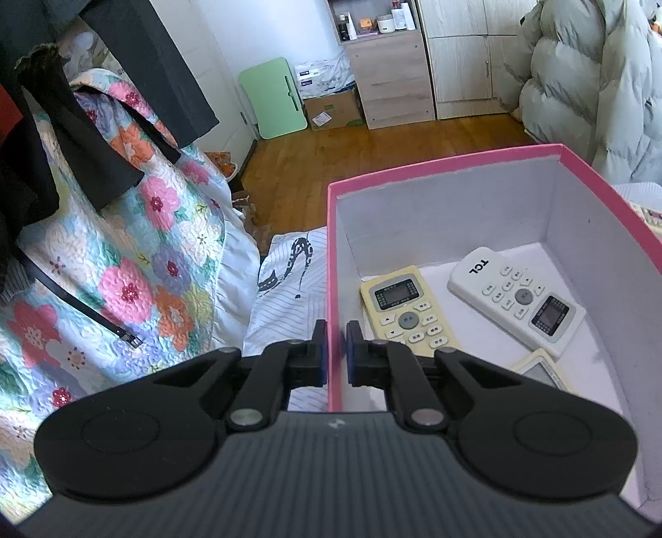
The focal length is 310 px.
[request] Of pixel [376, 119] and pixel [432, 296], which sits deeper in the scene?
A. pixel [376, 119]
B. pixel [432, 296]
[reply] A
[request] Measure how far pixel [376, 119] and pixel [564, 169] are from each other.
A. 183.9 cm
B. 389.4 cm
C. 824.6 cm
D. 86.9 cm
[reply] A
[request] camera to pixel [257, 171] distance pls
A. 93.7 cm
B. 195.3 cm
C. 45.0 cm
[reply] B
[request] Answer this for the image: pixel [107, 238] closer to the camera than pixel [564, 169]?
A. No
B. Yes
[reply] A
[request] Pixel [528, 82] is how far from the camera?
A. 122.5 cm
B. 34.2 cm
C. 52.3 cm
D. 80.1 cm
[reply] D
